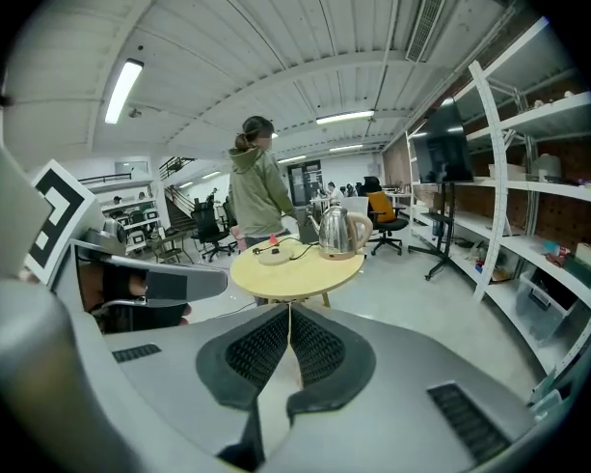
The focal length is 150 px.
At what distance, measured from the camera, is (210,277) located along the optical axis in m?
0.12

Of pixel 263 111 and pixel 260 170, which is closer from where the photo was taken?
pixel 260 170

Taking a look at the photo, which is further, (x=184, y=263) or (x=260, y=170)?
(x=184, y=263)

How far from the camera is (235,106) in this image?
6.880 ft

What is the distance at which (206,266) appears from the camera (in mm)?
2301

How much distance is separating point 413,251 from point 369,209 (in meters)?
0.92

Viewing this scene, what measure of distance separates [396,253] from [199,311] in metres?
2.64

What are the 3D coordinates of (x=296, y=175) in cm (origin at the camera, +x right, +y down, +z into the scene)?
(4.6, -238.5, 538.0)

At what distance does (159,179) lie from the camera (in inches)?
98.82

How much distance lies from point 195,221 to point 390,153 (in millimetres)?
6443

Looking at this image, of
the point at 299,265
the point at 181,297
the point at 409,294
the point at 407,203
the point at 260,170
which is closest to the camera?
the point at 181,297

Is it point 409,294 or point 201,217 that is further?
point 201,217

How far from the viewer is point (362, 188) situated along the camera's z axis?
2218 millimetres

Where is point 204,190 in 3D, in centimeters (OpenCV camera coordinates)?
(-344.8, -173.0, 482.2)

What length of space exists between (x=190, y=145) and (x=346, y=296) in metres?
4.94

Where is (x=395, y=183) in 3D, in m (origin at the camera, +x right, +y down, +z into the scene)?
(3.454, -1.769, 4.269)

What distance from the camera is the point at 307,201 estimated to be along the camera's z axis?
5574 millimetres

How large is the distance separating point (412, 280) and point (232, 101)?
3633 millimetres

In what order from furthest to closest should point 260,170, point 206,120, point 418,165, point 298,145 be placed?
point 298,145 > point 206,120 > point 418,165 > point 260,170

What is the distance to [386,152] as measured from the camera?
455.0 cm

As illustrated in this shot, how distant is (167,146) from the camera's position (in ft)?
8.40

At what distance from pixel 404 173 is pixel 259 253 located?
4.90 m

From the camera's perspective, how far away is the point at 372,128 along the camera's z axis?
3758 millimetres
